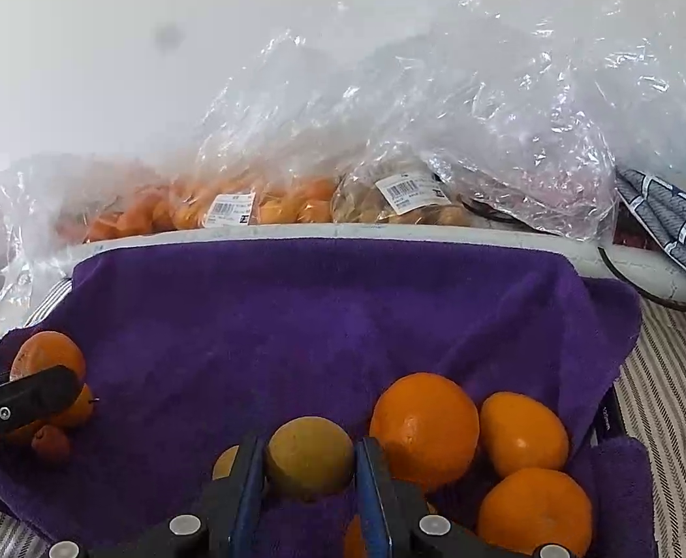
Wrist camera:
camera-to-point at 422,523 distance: 7 centimeters.
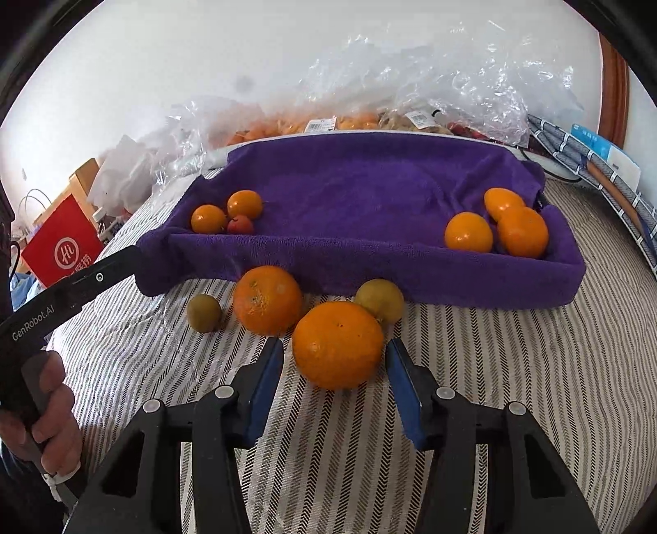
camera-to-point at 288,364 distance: 13 centimeters.
